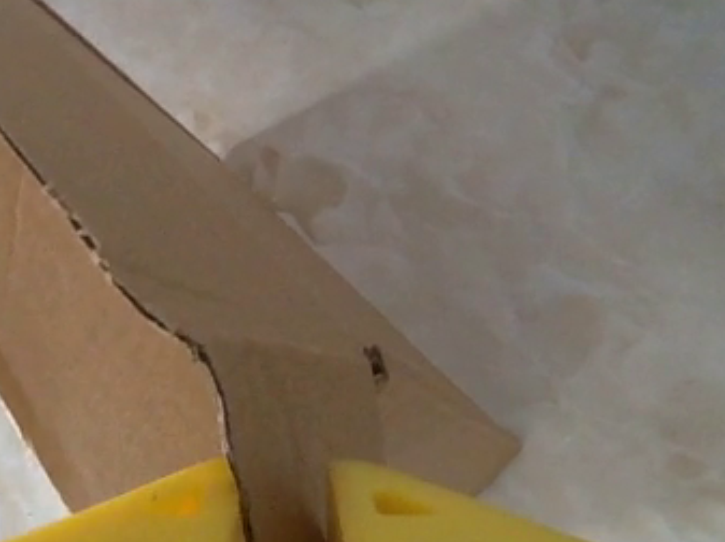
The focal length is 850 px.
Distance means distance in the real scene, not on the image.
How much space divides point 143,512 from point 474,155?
0.23 metres

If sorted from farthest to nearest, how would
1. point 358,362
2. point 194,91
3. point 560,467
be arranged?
1. point 194,91
2. point 560,467
3. point 358,362

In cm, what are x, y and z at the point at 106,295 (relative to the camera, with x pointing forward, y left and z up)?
(13.7, 4.2, -0.4)

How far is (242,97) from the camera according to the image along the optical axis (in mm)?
325

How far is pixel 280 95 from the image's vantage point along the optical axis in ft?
1.05

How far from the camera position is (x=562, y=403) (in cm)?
26.4

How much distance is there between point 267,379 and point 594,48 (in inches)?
9.23

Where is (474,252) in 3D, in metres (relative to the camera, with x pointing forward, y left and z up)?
(0.283, -0.036, 0.007)

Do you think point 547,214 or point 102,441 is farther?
point 547,214

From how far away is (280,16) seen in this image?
1.080ft

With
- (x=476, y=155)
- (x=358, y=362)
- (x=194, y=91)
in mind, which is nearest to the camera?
(x=358, y=362)

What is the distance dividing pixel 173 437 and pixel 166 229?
0.04 meters

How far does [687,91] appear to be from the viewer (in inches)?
10.81

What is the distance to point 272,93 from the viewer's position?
1.055 feet

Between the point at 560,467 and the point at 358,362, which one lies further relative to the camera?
the point at 560,467

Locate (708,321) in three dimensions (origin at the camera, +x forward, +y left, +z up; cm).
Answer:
(25.8, -10.0, -1.4)

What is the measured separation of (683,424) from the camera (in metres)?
0.25

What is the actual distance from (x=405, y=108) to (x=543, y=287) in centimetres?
8.1

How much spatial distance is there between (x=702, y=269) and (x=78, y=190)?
213mm

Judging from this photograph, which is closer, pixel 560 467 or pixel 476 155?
pixel 560 467

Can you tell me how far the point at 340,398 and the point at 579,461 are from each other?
174 mm

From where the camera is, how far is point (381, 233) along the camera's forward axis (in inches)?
11.57

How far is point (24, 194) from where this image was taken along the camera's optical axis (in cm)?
14.5
